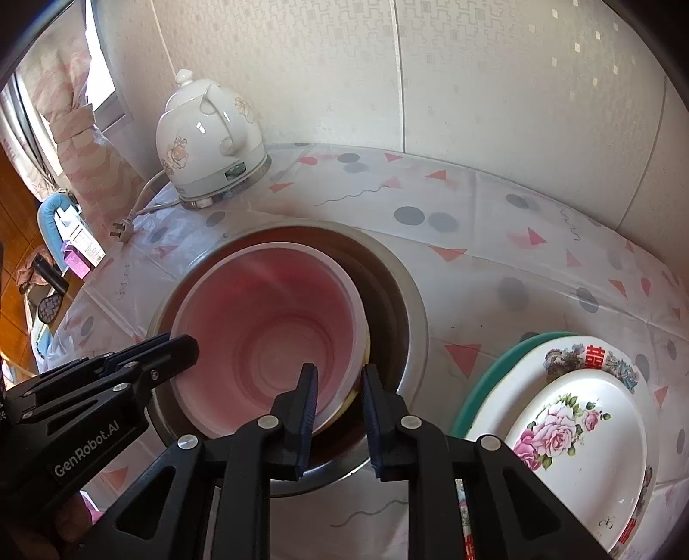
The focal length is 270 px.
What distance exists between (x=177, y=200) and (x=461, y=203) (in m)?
0.404

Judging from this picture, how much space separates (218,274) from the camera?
0.500 feet

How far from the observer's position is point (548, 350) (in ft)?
0.393

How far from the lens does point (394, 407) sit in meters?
0.085

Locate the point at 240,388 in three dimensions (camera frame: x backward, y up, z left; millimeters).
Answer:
(-154, -56, 63)

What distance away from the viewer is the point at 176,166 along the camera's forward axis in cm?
26.0

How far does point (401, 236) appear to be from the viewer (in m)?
0.231

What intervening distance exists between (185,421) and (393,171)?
0.329m

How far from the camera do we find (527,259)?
0.200m

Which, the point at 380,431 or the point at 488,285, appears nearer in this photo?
the point at 380,431

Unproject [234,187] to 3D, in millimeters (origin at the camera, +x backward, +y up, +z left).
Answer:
(-310, 151, 138)

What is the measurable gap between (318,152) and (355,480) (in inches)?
15.44

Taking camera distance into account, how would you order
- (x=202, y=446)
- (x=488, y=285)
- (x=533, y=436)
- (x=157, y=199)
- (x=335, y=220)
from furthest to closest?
(x=157, y=199), (x=335, y=220), (x=488, y=285), (x=533, y=436), (x=202, y=446)

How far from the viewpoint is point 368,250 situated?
15.9 cm

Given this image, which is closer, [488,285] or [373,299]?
[373,299]

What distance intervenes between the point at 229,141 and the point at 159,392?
0.922 feet

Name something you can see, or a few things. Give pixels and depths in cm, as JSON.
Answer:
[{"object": "pink bowl", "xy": [276, 328], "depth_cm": 17.2}, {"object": "metal basin", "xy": [405, 302], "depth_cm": 13.7}]

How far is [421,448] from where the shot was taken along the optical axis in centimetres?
6.4
